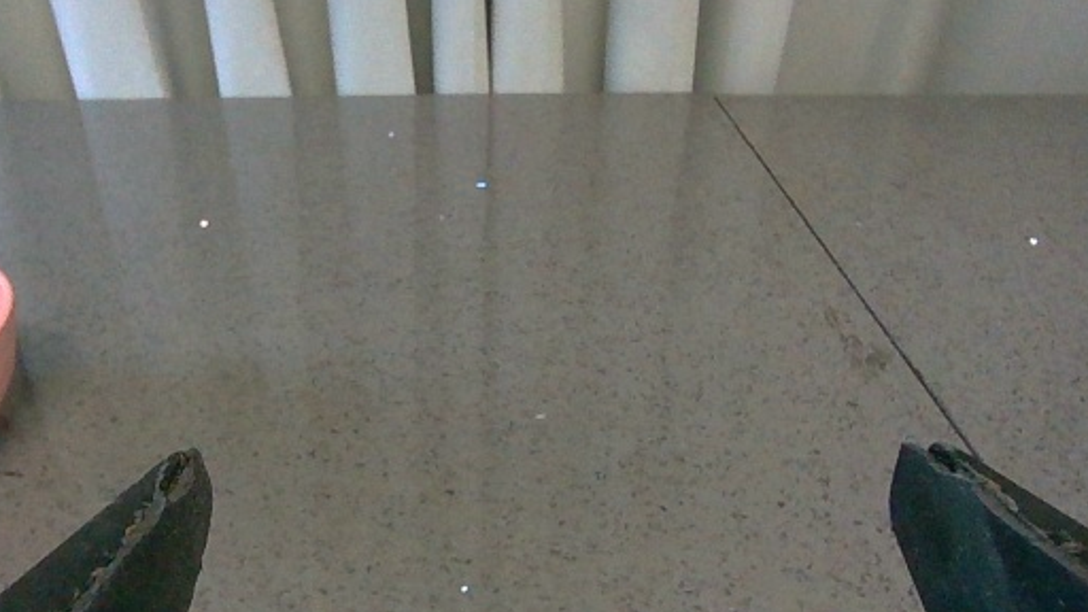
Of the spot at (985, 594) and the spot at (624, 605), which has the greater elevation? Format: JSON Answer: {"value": "spot at (985, 594)"}
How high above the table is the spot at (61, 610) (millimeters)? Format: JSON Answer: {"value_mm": 164}
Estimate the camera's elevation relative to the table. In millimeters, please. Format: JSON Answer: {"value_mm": 225}
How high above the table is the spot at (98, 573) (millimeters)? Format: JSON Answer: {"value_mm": 164}
